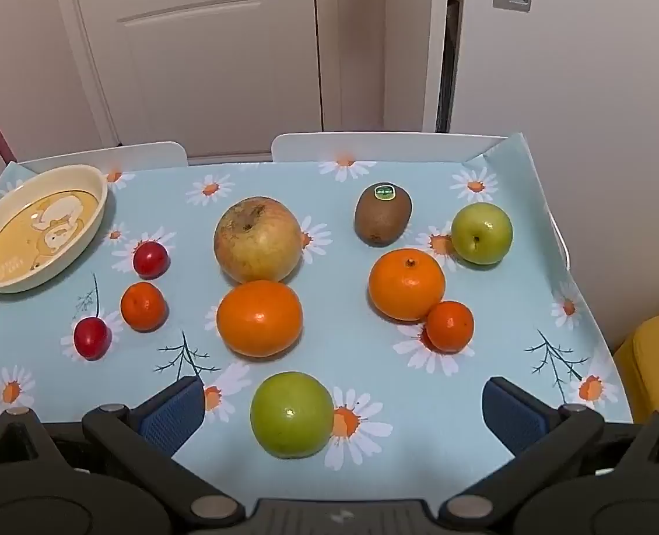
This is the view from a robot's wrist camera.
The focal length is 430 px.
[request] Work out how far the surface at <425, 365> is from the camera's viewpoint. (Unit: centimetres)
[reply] 30.5
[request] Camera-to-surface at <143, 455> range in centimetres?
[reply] 6.8
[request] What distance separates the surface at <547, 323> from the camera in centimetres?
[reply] 32.2
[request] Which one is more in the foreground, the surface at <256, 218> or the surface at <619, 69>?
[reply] surface at <256, 218>
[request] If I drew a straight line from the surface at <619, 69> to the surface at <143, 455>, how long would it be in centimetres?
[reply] 60.8
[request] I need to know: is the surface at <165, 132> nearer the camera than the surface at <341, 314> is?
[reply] No
